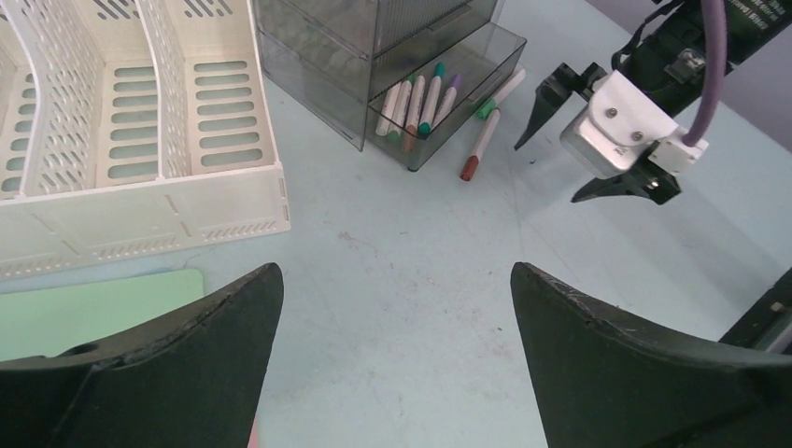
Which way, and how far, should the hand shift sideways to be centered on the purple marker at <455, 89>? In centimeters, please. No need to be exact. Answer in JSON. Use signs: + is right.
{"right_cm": 7}
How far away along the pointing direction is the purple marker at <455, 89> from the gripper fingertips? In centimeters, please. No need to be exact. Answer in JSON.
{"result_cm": 36}
